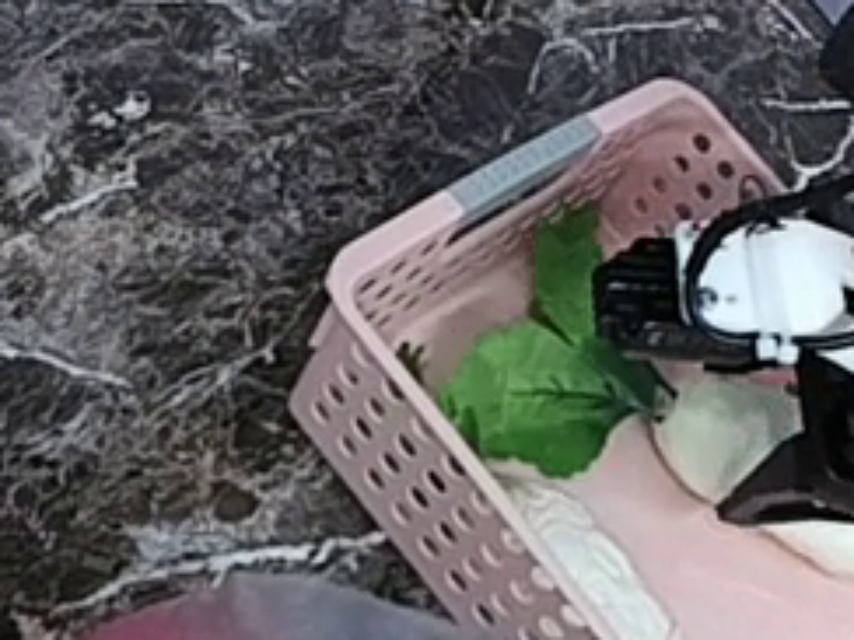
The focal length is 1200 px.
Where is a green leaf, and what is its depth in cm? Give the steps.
Position in the image: (533, 400)
Endpoints: (470, 351), (598, 455)
Apparent size = √((598 - 470)² + (455 - 351)²) = 165 px
True size ≈ 6.4 cm
Distance = focal length · true size / apparent size = 1200 · 6.4 / 165 = 46.5 cm
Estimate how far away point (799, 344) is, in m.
0.358
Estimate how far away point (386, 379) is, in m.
0.362
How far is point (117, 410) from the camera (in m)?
0.415
